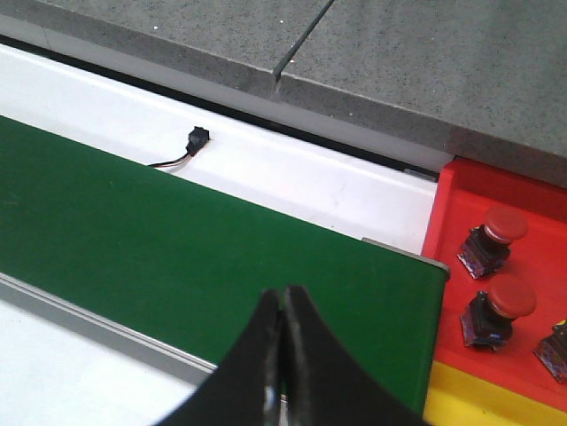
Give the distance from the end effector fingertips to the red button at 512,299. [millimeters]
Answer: 294 mm
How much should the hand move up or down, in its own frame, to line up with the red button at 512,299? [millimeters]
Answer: down by 121 mm
